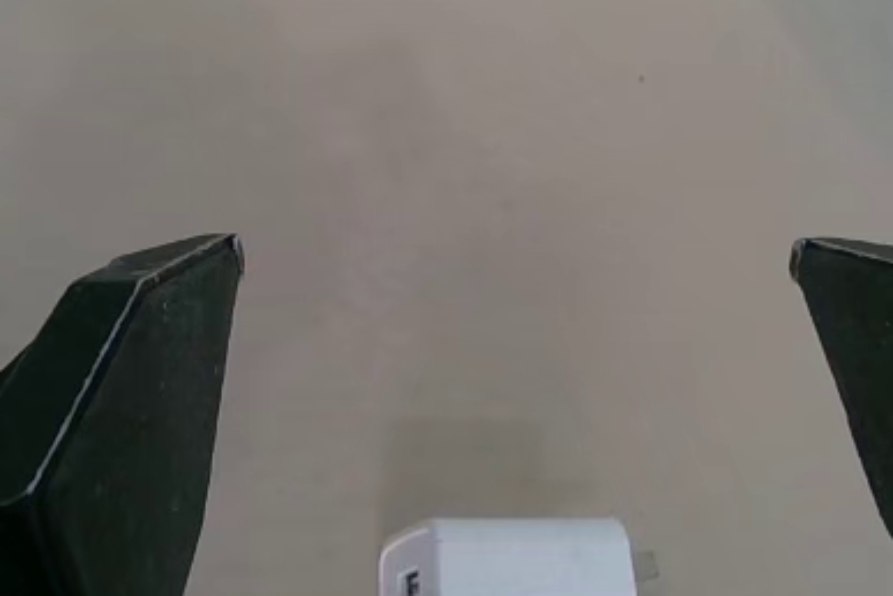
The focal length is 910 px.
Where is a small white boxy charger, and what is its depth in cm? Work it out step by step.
Pixel: (499, 580)
Edge pixels: (379, 580), (635, 580)
Size in the image = 635 - 379 = 256 px
Actual size: about 5.7 cm
Distance from the camera = focal length * actual size / size in the image = 910 * 5.7 / 256 = 20.3 cm
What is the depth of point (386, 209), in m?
0.262
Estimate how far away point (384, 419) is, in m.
0.232
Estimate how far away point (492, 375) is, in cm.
24.8
